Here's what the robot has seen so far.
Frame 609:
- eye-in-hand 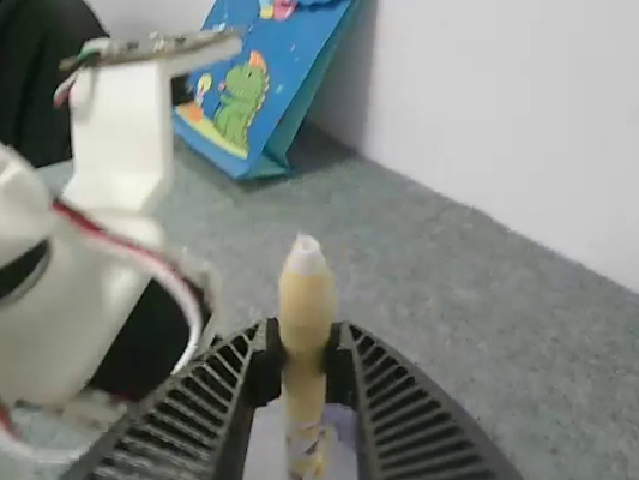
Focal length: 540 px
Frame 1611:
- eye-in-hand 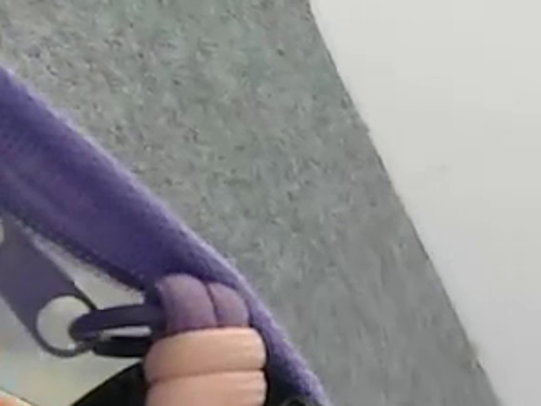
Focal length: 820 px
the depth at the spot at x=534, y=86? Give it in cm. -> ~53.2 cm
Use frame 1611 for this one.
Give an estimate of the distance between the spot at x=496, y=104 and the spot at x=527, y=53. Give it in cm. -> ~3.8 cm
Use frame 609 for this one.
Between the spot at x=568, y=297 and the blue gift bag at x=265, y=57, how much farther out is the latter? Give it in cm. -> ~16.8 cm
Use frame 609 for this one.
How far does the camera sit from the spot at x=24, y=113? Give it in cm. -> ~98.1 cm
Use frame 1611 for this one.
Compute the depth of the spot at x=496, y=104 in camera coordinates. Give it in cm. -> ~54.8 cm
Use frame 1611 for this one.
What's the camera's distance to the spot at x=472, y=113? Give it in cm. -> ~55.9 cm
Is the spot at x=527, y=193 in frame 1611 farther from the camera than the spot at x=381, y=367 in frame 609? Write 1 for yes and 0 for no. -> 1
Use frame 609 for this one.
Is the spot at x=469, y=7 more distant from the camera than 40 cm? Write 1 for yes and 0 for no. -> 1
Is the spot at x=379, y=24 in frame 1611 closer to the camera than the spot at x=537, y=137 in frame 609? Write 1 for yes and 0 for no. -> 0
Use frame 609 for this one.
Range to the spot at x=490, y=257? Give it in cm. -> ~48.5 cm
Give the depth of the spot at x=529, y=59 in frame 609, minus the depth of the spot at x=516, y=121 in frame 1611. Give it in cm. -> -7.6 cm
